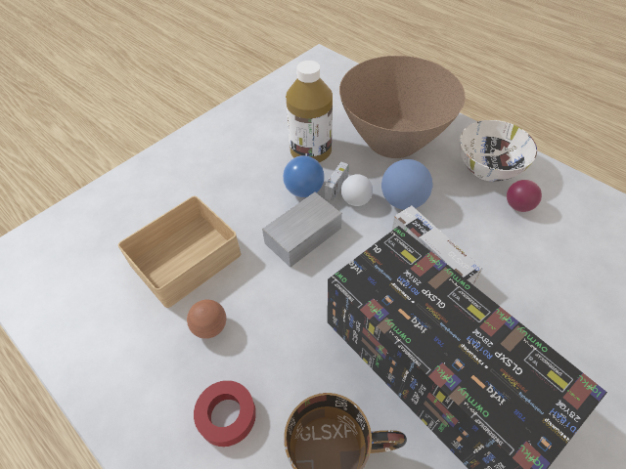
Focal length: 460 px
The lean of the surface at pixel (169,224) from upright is 0 deg.
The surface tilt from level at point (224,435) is 1 deg.
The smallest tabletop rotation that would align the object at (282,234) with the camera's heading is 49 deg.
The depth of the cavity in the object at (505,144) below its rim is 0.043 meters.
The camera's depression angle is 53 deg.
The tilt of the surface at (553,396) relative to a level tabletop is 0 deg.
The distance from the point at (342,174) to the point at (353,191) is 0.044 meters.
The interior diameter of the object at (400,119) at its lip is 0.171 meters.
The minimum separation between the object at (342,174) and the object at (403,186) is 0.054 meters.
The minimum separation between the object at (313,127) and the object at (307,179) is 0.027 meters.
